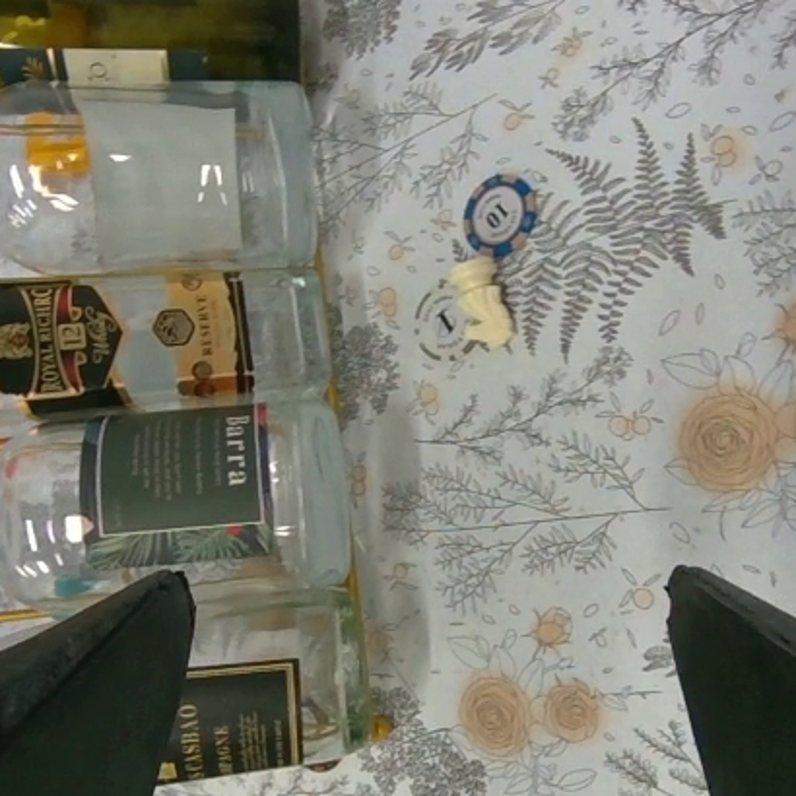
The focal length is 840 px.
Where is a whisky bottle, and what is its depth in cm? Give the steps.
Location: (4, 354)
Endpoints: (15, 283), (20, 424)
Size in pixels = √((20 - 15)² + (424 - 283)²) = 141 px
Physical size ≈ 6.6 cm
Distance from the camera = focal length × physical size / size in pixels = 840 × 6.6 / 141 = 39.3 cm
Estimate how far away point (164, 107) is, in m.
0.40
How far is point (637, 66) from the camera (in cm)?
37.5
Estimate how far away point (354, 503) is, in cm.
46.3
